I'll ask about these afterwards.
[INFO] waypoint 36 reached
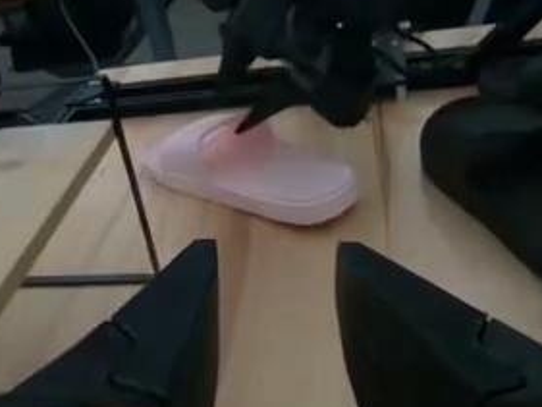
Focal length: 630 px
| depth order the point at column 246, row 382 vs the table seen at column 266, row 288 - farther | The table seen at column 266, row 288 |
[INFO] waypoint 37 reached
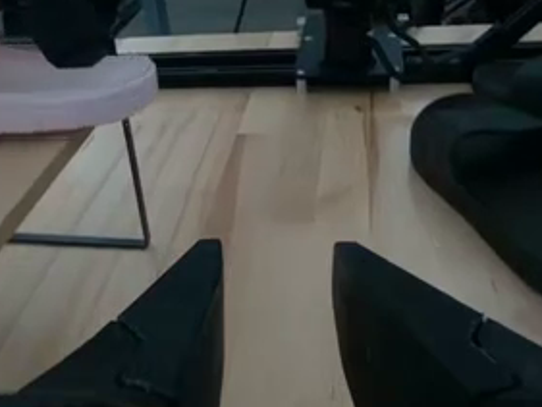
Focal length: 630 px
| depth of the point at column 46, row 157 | 13.7 inches |
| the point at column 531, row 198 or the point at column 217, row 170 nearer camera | The point at column 531, row 198 |
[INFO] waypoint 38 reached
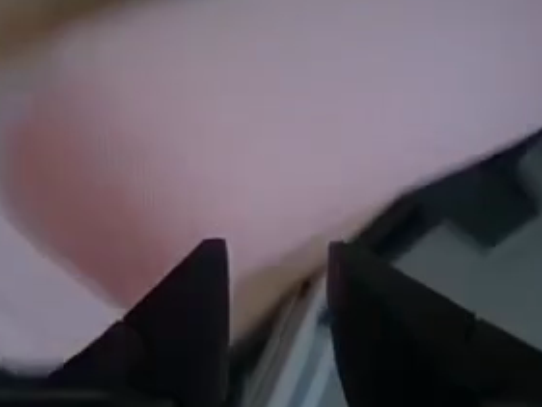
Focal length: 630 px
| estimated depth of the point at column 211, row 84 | 6.4 inches |
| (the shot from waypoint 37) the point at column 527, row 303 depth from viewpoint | 17.5 inches |
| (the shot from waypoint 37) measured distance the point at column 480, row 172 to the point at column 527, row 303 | 4.7 inches |
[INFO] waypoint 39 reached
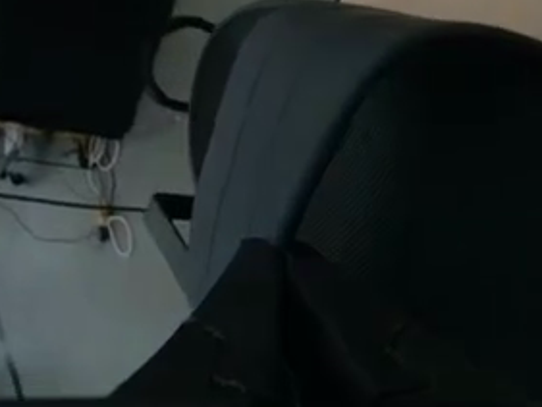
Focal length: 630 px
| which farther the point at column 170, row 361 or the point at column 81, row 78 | The point at column 81, row 78 |
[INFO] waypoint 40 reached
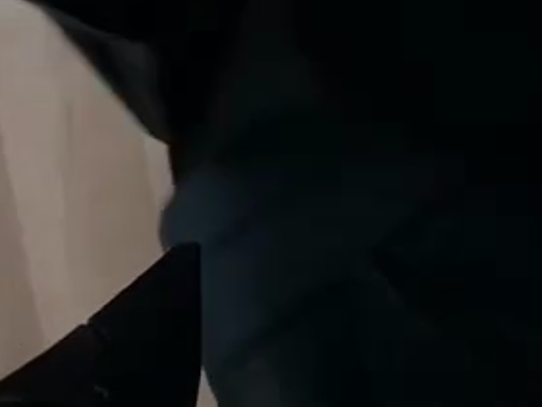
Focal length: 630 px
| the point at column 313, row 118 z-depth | 5.8 inches |
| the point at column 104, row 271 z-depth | 9.3 inches |
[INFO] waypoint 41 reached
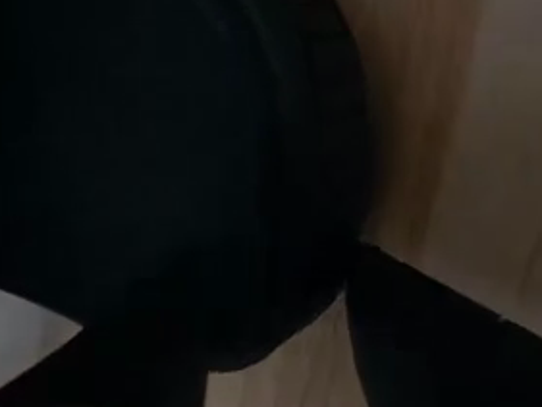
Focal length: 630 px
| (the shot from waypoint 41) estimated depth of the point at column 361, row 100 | 4.2 inches |
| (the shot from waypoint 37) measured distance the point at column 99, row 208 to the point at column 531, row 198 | 14.5 inches |
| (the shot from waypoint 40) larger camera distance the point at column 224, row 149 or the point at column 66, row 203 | The point at column 66, row 203 |
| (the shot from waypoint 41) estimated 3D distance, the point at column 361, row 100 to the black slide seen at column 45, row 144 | 2.6 inches |
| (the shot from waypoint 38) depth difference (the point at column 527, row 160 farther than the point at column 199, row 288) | 4.9 inches |
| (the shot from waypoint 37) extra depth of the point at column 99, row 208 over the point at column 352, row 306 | 18.9 inches |
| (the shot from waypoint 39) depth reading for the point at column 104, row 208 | 91.6 inches |
